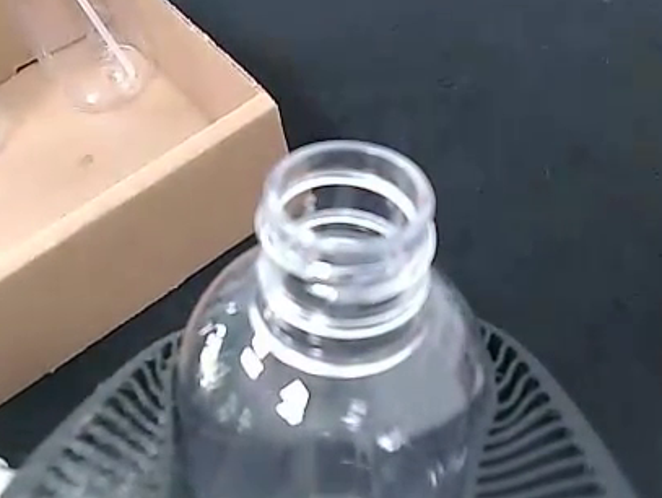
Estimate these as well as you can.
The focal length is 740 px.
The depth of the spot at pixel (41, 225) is 26.3 cm.
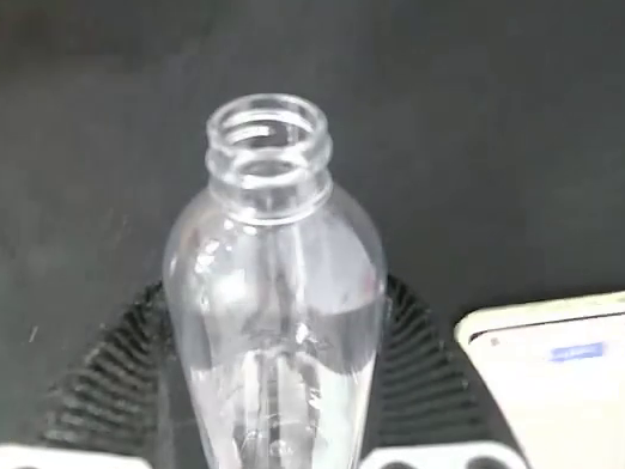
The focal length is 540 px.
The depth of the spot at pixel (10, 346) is 20.5 cm.
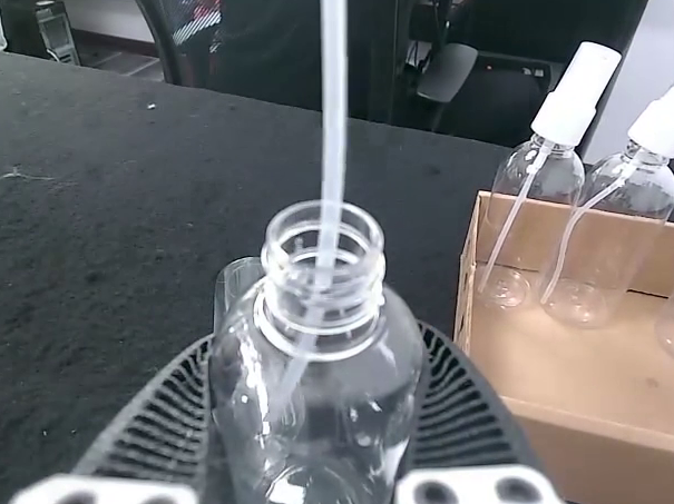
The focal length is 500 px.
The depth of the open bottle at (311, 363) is 9.4 cm.
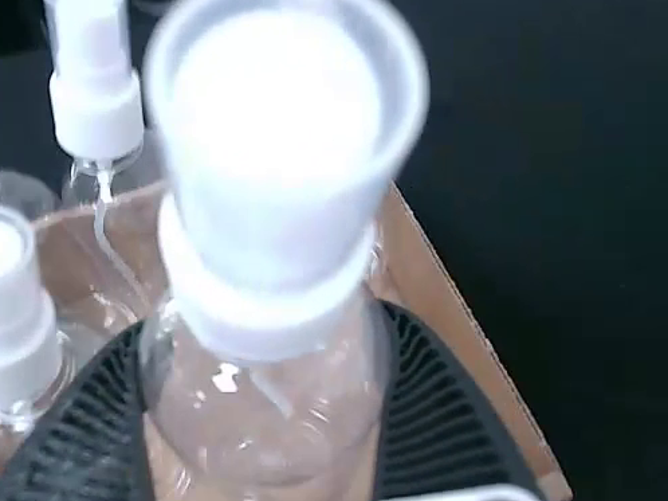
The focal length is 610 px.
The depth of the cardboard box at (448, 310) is 20.1 cm.
